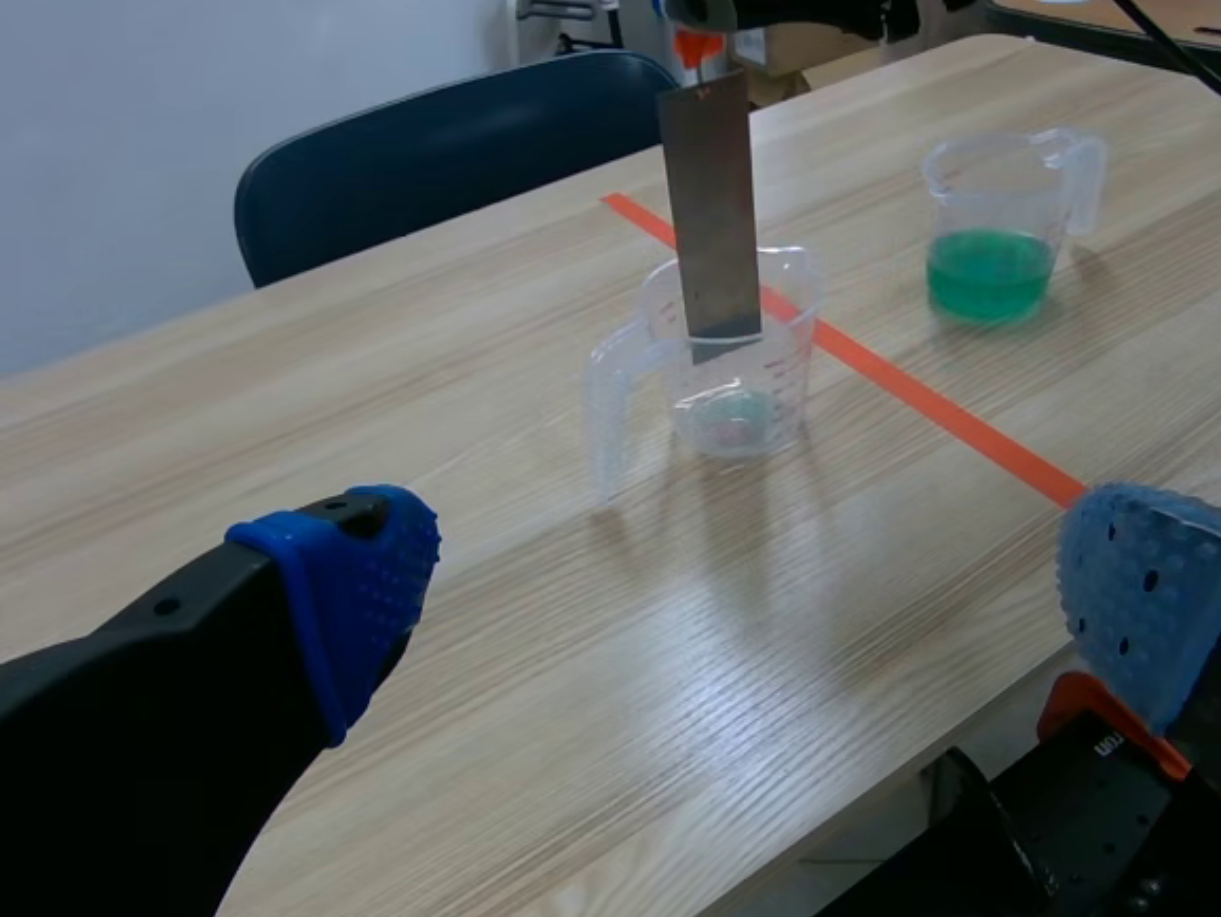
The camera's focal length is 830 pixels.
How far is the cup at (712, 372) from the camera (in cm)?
41.1
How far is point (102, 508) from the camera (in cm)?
47.7
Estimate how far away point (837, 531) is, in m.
0.403
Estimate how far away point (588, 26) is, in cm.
211.2
